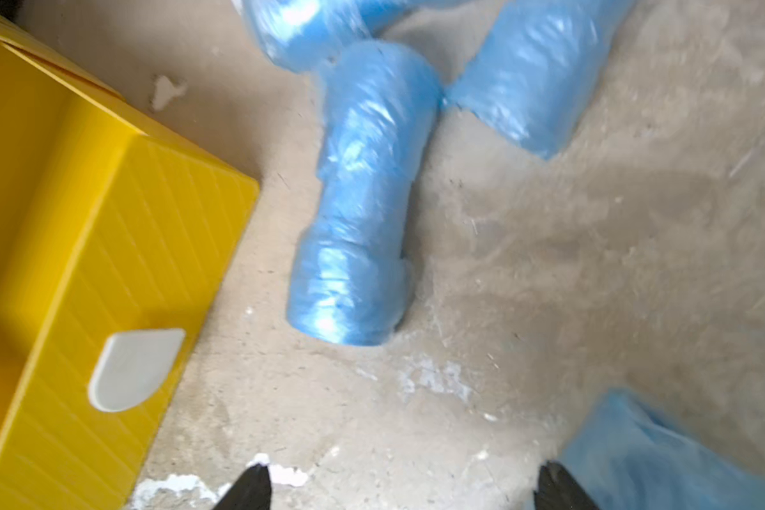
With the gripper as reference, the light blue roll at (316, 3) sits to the left.
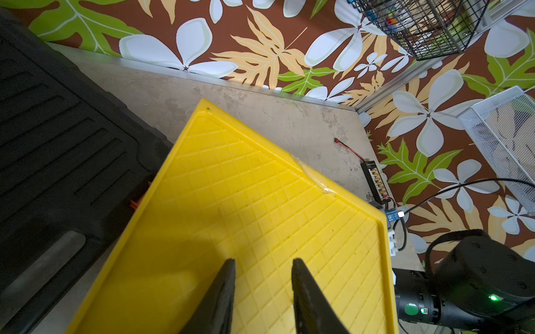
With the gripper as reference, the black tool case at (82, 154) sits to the left.
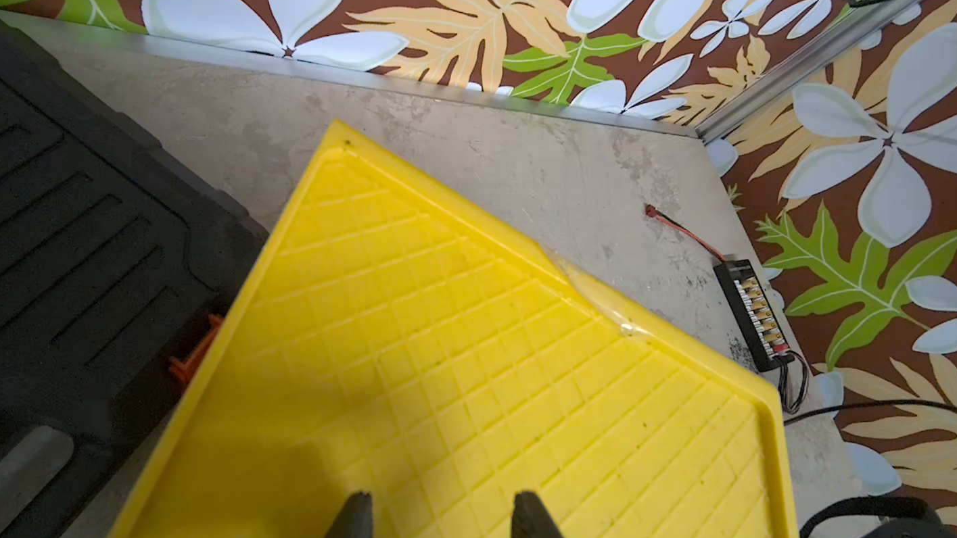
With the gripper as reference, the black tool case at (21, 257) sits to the left.
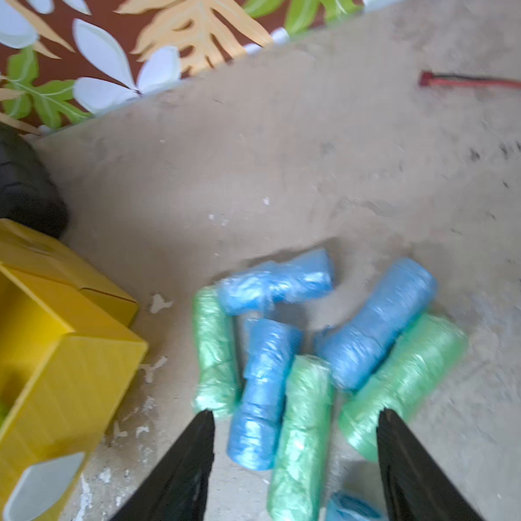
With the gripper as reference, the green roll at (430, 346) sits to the right.
